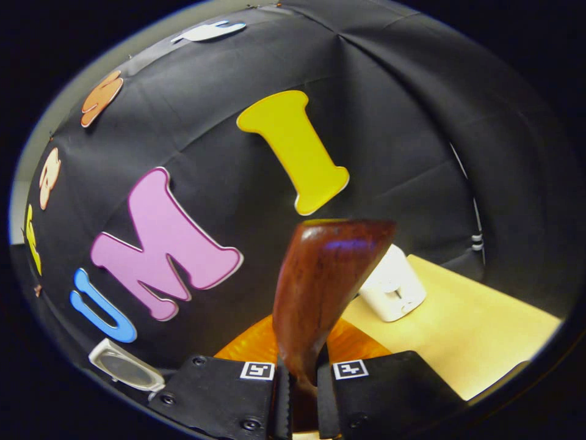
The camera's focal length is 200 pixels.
What's the camera's distance to the surface at (226, 329)? Round it.
Approx. 46cm.
Tell which is farther away: the surface at (294, 209) or the surface at (205, 198).
The surface at (294, 209).
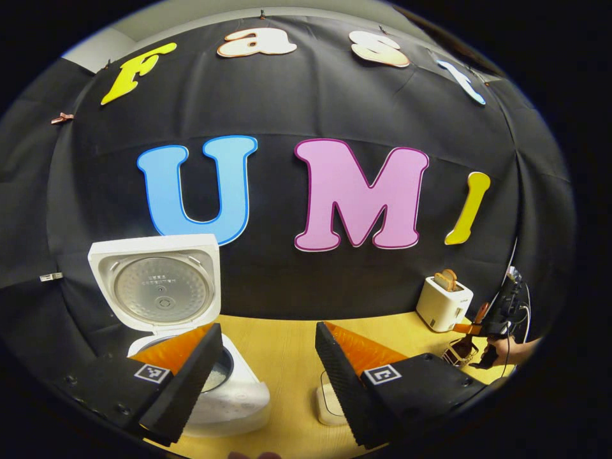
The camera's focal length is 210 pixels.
What's the camera's distance to the surface at (377, 291)? Round it.
Approx. 64cm.
Tell which is farther away: the surface at (299, 160) or the surface at (298, 321).
The surface at (298, 321).
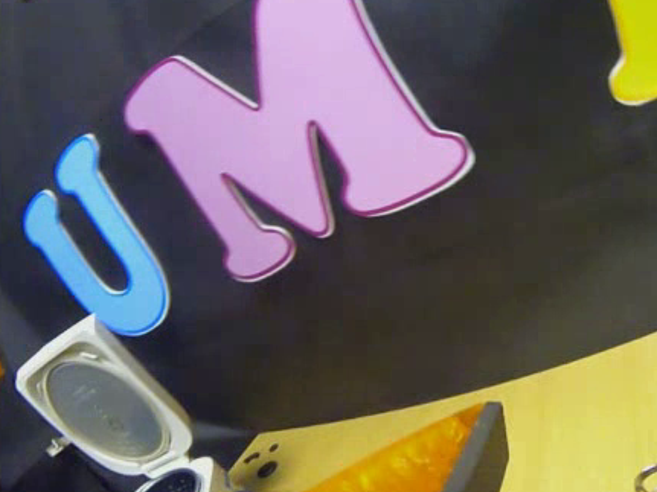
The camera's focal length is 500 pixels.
What's the camera's distance to the surface at (291, 370)? Round it.
Approx. 76cm.
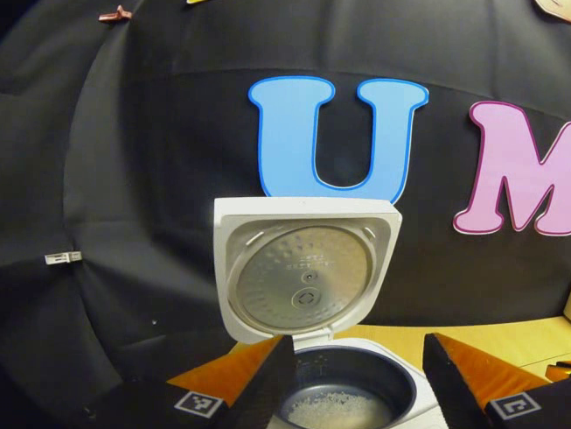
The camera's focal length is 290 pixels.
What's the camera's distance to the surface at (359, 196)? Round it.
Approx. 53cm.
